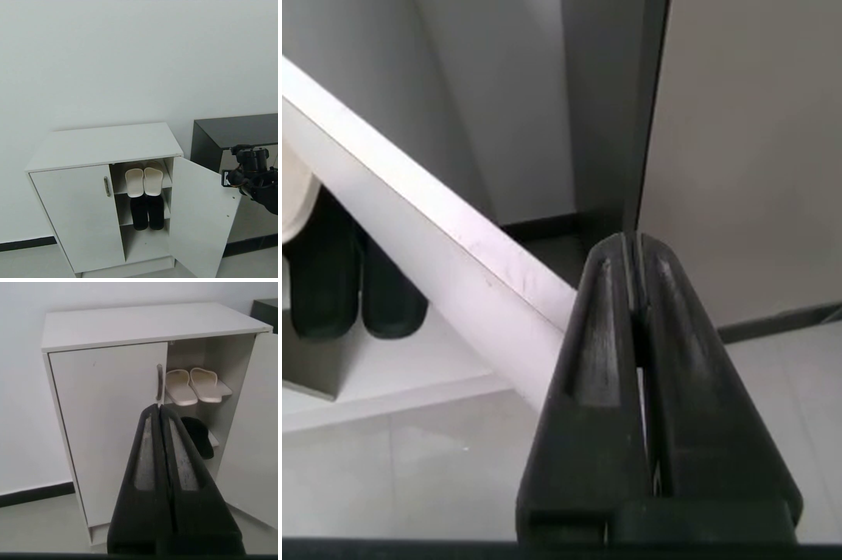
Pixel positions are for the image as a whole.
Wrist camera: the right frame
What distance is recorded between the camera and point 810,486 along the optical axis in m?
0.869

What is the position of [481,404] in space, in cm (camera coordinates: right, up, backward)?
(-14.9, -22.9, -95.0)

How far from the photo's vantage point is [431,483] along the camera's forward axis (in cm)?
87.7

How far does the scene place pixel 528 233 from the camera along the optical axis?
1.044 meters

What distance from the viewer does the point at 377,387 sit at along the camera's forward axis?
0.816m

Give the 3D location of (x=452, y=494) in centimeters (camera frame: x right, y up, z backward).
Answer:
(-18.5, -36.1, -86.4)

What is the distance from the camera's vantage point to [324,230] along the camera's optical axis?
639 mm

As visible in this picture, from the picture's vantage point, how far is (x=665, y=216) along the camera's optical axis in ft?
1.467

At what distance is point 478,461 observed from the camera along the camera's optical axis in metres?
0.897

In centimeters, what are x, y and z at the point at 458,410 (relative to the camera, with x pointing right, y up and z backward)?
(-19.1, -24.0, -94.9)

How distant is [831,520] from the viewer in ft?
2.773

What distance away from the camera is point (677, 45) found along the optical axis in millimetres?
268
